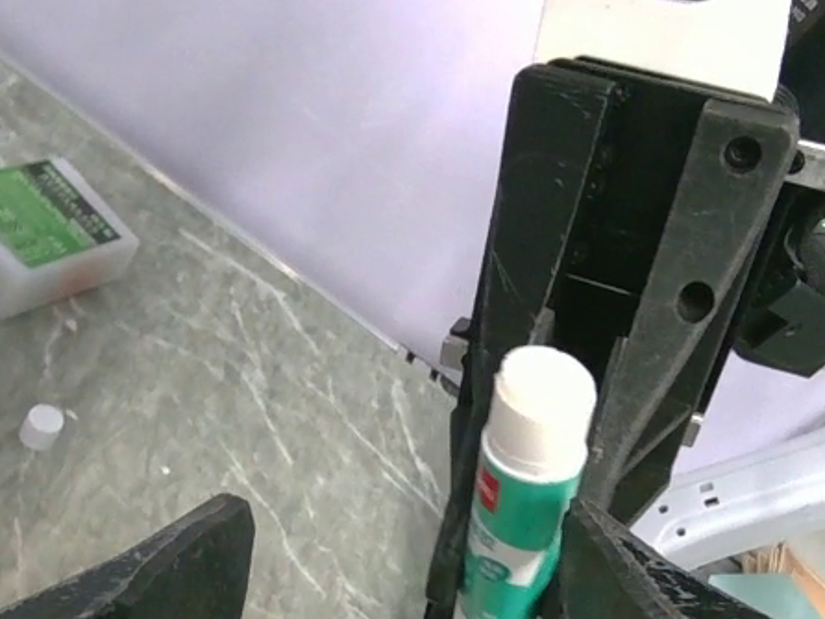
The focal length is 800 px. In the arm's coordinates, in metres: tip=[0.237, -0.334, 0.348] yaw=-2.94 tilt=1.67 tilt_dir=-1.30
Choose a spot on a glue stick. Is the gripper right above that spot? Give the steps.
Glue stick: at (544, 388)
Going straight down, the gripper lands at: (403, 510)
Gap right in the image ≈ 0.005 m
Gap up in the image ≈ 0.005 m
Image right, in the arm's axes = (cos(yaw), sin(yaw)) = (cos(-2.94), sin(-2.94)) = (-0.980, -0.200)
Image up, in the arm's axes = (-sin(yaw), cos(yaw)) = (0.200, -0.980)
Move = gap right × image right + gap up × image up = 0.005 × (-0.980, -0.200) + 0.005 × (0.200, -0.980) = (-0.004, -0.006) m
New position = tip + move = (0.237, -0.334) + (-0.004, -0.006) = (0.233, -0.340) m
Length of the move = √((-0.004)² + (-0.006)²) = 0.007 m
Lined up (within 0.02 m)? 0.007 < 0.02, so yes
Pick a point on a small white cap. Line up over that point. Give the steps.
Small white cap: at (43, 422)
Going straight down, the gripper lands at: (403, 510)
Gap right in the image ≈ -0.064 m
Gap up in the image ≈ 0.237 m
Image right, in the arm's axes = (cos(yaw), sin(yaw)) = (cos(-2.94), sin(-2.94)) = (-0.980, -0.200)
Image up, in the arm's axes = (-sin(yaw), cos(yaw)) = (0.200, -0.980)
Move = gap right × image right + gap up × image up = -0.064 × (-0.980, -0.200) + 0.237 × (0.200, -0.980) = (0.110, -0.219) m
New position = tip + move = (0.237, -0.334) + (0.110, -0.219) = (0.347, -0.553) m
Length of the move = √(0.110² + (-0.219)²) = 0.245 m
Lined up to begin with (within 0.02 m)? 0.245 ≥ 0.02, so no
